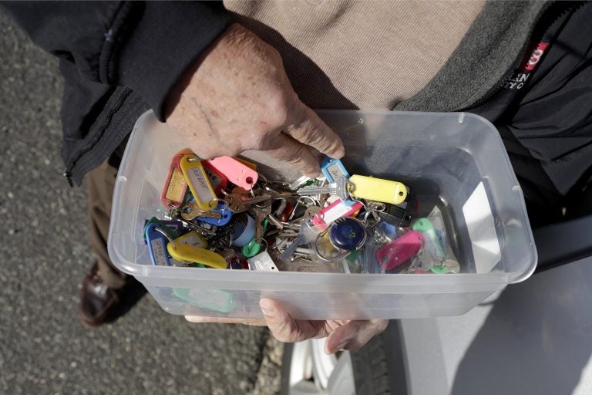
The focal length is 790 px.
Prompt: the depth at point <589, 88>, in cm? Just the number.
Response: 60.2

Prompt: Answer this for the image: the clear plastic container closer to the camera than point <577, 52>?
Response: no

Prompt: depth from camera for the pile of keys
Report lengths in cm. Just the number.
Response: 70.6

